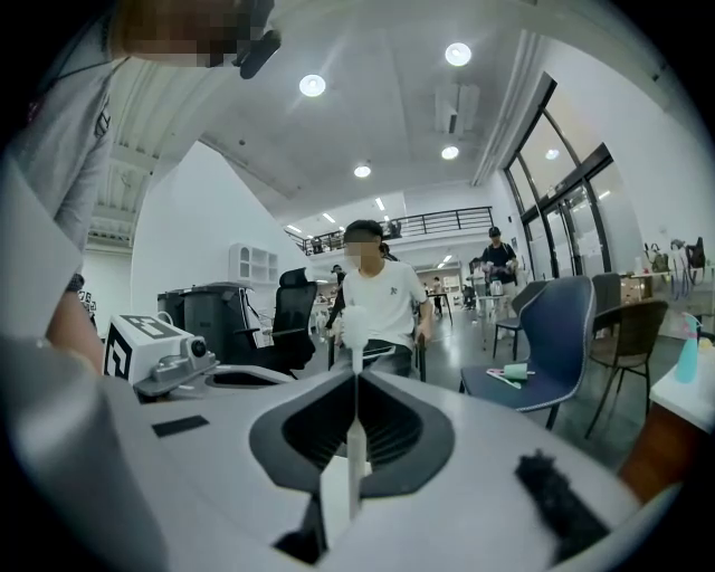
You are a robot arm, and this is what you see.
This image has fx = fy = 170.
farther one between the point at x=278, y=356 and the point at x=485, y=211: point at x=485, y=211
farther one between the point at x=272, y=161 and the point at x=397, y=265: point at x=272, y=161
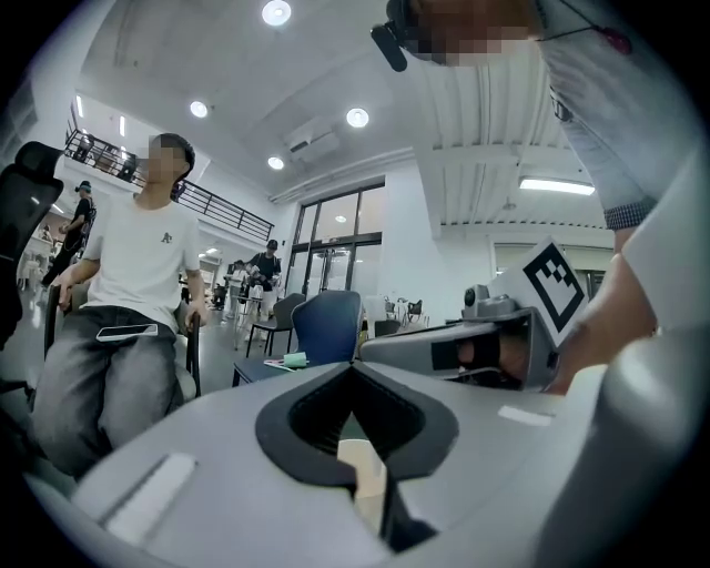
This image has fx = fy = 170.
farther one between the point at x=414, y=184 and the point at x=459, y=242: point at x=414, y=184
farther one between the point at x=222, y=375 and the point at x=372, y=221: point at x=372, y=221
